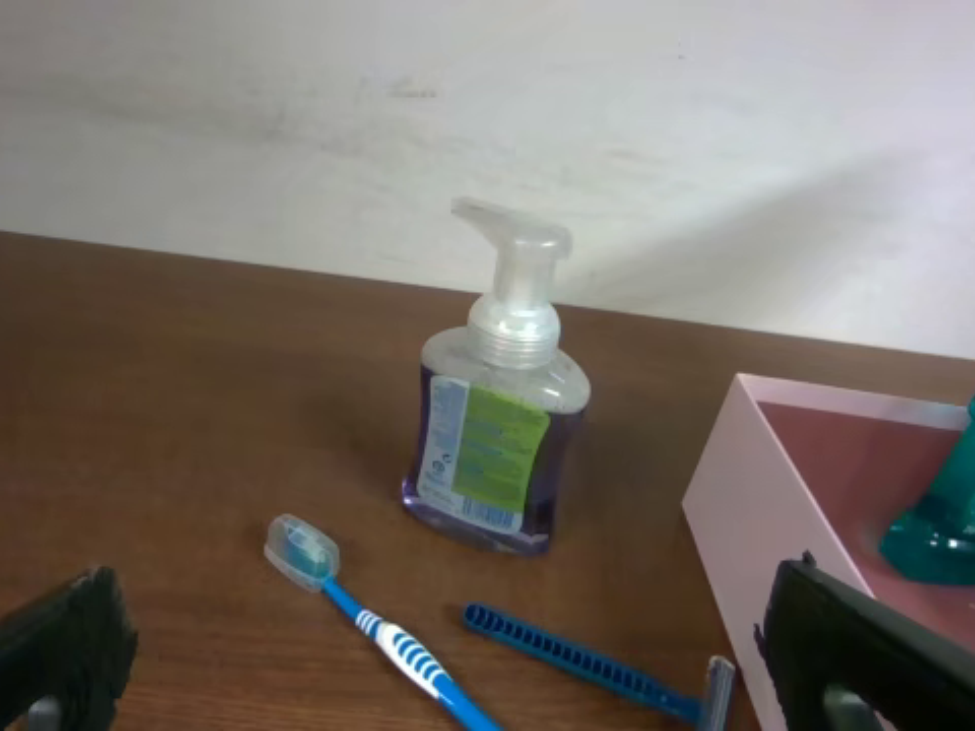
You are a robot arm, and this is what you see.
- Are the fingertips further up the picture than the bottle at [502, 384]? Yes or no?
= No
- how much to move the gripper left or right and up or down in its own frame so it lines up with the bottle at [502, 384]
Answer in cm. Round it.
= right: 2; down: 6
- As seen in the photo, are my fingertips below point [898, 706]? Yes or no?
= No
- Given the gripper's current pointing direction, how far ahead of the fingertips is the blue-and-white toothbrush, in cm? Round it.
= 16
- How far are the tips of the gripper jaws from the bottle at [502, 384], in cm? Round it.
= 20
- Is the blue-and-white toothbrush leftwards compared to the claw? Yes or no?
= Yes
